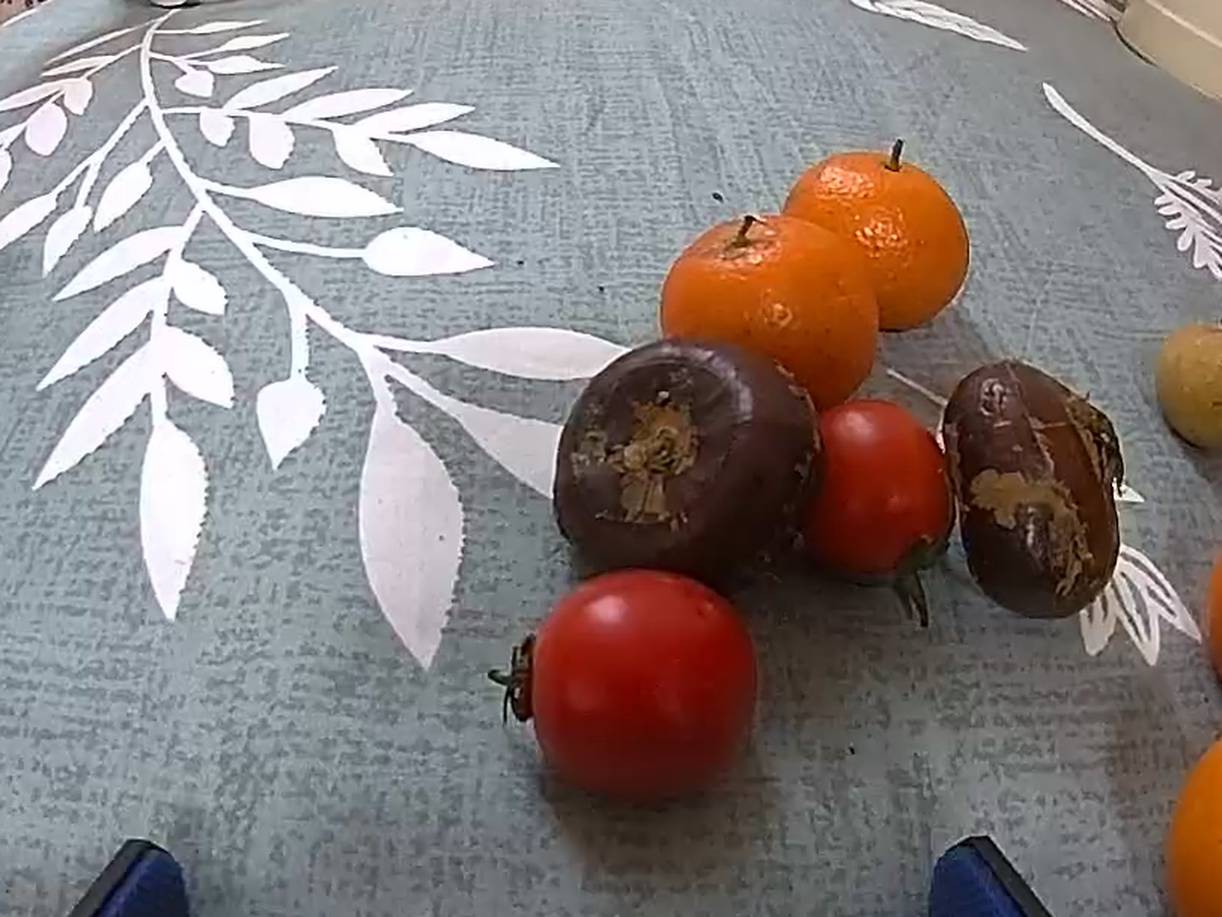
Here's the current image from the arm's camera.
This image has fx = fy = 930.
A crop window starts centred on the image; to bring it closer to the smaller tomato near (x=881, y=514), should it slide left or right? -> Right.
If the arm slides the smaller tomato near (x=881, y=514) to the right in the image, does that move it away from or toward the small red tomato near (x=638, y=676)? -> Away from.
